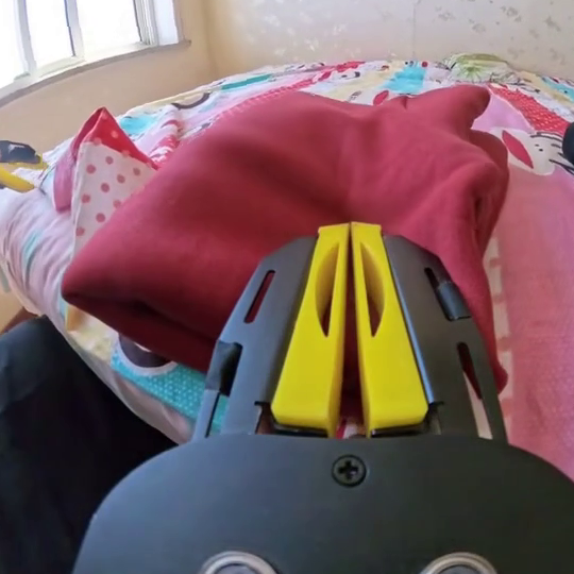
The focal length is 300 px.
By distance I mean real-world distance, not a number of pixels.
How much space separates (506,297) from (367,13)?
1573 millimetres

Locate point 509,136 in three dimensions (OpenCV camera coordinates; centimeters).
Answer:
(30.1, -20.2, 29.6)

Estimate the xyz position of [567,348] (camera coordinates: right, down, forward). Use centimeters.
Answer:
(12.3, 3.4, 9.5)

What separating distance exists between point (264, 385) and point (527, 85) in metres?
1.112

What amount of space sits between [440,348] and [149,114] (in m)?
0.972

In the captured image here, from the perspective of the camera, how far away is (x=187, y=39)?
4.333ft

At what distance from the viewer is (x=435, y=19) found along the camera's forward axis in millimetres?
862

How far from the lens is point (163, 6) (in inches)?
45.62

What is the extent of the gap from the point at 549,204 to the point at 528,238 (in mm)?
60

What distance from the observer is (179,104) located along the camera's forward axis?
786 millimetres

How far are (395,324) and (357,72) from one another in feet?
3.630

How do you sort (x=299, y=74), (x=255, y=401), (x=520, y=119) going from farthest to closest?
(x=299, y=74)
(x=520, y=119)
(x=255, y=401)

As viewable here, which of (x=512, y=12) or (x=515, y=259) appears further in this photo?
(x=512, y=12)

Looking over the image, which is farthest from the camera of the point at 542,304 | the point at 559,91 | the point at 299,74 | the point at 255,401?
the point at 299,74

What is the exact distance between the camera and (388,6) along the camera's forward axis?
3.027ft

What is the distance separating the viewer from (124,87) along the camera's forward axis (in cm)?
117.7

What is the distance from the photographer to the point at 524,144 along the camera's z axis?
0.883 feet

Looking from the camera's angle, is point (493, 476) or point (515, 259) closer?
point (493, 476)

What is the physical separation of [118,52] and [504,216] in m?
1.802

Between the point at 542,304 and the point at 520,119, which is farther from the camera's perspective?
the point at 520,119

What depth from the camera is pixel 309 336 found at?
79mm

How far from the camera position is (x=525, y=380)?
9.8 centimetres

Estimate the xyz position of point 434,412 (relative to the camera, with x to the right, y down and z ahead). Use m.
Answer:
(0.032, 0.030, 0.060)
